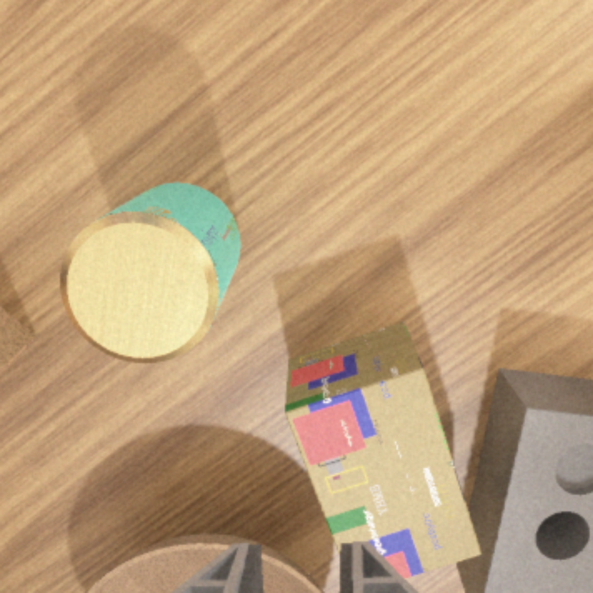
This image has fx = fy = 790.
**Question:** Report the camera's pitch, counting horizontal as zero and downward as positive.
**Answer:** 76°

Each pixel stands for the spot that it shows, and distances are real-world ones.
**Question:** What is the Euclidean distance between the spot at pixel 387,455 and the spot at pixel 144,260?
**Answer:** 6.1 in

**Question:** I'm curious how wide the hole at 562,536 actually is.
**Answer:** 1.3 in

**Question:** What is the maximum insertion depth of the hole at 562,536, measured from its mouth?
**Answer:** 1.6 in

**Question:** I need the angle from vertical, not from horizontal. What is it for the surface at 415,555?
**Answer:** 90°

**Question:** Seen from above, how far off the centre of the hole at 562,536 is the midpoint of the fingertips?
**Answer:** 8.2 in

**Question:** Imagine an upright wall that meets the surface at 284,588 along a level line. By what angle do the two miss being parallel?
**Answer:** 44°

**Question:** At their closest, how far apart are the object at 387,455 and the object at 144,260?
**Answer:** 2.3 in

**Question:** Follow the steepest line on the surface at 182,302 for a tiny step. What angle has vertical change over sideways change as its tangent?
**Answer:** 0°

